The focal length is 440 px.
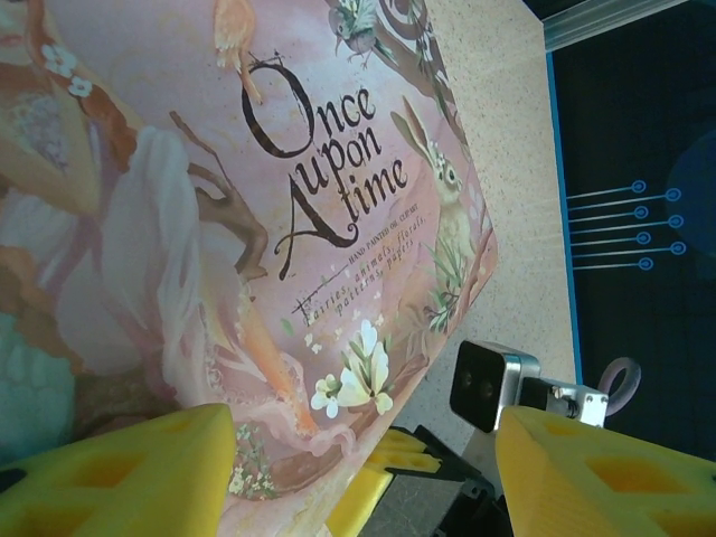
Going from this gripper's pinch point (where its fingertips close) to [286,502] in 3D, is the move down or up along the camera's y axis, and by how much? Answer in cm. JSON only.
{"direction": "down", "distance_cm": 2.9}

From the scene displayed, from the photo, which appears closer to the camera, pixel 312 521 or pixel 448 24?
pixel 312 521

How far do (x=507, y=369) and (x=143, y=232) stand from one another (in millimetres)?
174

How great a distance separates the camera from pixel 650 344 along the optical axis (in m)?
0.615

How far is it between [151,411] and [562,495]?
81mm

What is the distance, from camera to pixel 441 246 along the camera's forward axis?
0.182 metres

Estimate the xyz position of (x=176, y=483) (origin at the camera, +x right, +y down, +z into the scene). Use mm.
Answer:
(-28, 33, 67)

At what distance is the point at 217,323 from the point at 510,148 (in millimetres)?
459

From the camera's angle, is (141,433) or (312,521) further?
(312,521)

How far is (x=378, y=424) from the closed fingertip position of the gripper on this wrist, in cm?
5.8

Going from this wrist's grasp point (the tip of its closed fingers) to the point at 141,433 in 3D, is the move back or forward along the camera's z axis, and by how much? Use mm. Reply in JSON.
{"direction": "back", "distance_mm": 18}

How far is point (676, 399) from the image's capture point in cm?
59.8

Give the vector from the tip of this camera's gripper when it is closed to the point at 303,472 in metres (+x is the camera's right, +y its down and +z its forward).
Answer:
(-0.016, 0.023, 0.028)

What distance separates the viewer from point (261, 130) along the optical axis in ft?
0.394

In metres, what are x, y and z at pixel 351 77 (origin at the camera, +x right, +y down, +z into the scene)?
(-0.002, -0.065, 0.148)

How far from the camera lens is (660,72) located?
23.22 inches

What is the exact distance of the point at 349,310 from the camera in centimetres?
14.2

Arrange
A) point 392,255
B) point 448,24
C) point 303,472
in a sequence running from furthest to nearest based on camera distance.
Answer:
1. point 448,24
2. point 392,255
3. point 303,472

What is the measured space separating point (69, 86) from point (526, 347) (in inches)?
18.95

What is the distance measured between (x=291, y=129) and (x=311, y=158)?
0.035ft

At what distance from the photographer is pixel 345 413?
0.136 m

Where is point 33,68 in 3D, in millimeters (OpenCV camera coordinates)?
(-61, -37, 81)

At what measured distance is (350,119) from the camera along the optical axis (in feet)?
0.483

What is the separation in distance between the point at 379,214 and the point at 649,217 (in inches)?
23.97

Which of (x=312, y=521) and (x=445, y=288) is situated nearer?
(x=312, y=521)

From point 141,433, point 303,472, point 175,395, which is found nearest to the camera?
point 141,433

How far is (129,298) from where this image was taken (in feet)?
0.303
